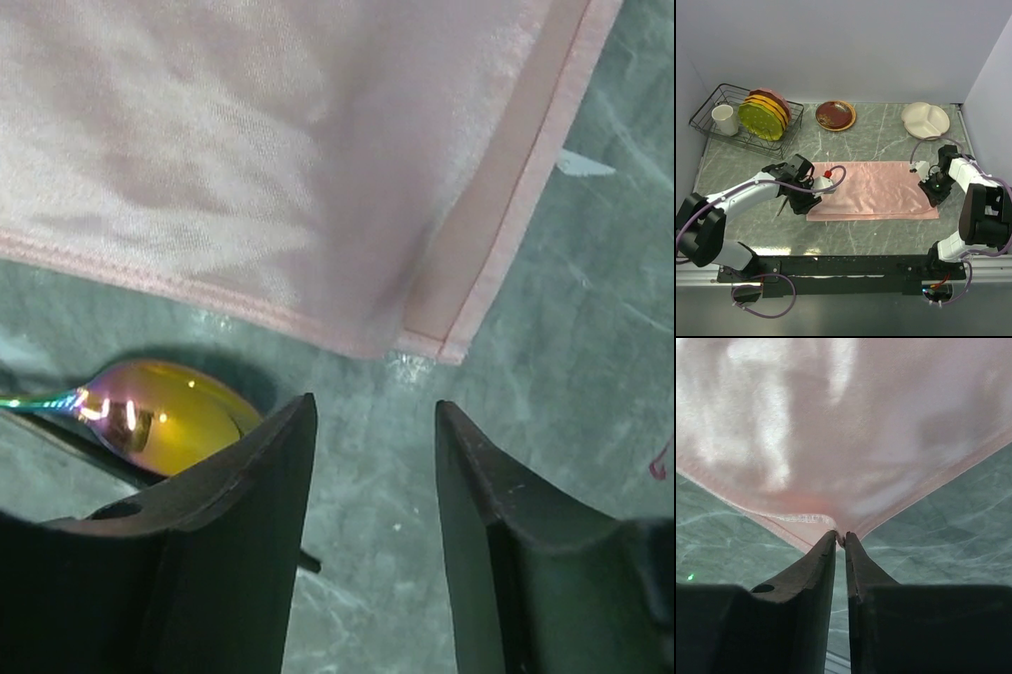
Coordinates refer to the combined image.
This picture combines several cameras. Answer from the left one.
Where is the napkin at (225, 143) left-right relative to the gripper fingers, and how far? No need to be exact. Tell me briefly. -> 4cm left, more or less.
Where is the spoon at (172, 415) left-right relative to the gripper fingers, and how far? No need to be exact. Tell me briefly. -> 6cm left, more or less.
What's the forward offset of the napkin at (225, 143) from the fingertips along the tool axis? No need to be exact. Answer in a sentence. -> The napkin at (225, 143) is 6cm ahead.
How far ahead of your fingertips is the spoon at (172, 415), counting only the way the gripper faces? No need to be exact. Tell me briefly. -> Around 1cm to go.
